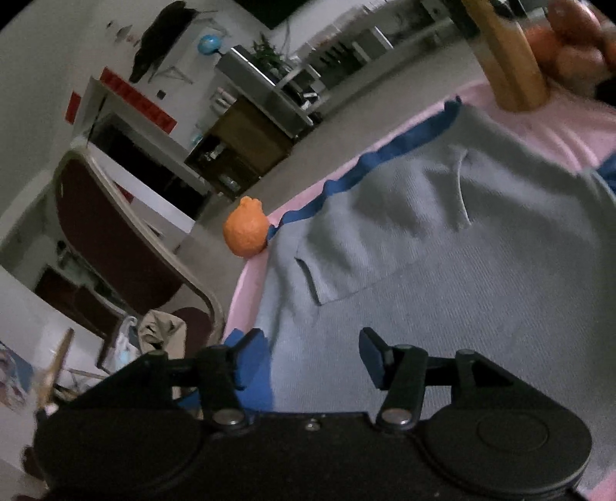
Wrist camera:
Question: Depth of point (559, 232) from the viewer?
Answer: 16.9 cm or so.

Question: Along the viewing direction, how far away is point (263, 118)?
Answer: It's 205.1 cm away.

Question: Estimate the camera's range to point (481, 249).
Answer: Close to 22.8 cm.

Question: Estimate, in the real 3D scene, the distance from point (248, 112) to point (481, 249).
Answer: The distance is about 218.4 cm.

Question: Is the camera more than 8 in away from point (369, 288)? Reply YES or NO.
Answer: YES

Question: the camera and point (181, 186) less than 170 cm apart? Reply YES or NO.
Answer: NO

